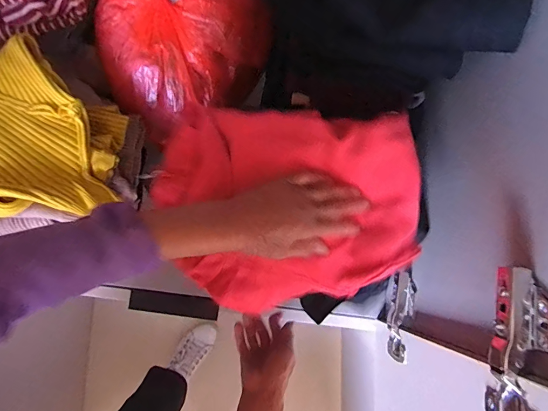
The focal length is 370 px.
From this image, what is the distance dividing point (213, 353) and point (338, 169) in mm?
914

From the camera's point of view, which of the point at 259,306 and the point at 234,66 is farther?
the point at 234,66

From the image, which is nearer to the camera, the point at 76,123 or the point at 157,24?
the point at 76,123

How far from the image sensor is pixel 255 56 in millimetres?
583

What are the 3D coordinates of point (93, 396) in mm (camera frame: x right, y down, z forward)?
(-524, 554, 1076)

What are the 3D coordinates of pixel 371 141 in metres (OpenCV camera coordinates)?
(0.104, -0.068, 0.395)

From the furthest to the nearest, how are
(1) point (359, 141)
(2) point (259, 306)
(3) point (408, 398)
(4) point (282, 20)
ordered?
(3) point (408, 398) > (4) point (282, 20) > (2) point (259, 306) > (1) point (359, 141)

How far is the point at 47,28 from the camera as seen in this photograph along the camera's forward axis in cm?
52.7

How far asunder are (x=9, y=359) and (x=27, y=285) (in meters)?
0.97

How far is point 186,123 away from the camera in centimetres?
42.0

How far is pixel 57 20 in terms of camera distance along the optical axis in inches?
20.32

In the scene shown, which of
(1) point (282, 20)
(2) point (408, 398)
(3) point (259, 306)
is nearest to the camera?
(3) point (259, 306)

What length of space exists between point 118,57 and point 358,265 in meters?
0.43

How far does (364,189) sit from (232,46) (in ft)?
0.99

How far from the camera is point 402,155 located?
396 millimetres

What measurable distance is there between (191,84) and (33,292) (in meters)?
0.37

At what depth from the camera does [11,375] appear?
3.315 feet

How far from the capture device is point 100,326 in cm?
111.2

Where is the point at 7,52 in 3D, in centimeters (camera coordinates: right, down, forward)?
(-31.7, -18.2, 44.1)

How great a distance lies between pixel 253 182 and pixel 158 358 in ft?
3.11

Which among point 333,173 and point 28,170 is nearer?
point 333,173

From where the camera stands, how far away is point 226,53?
54.8 cm

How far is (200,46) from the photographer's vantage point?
52.8 centimetres
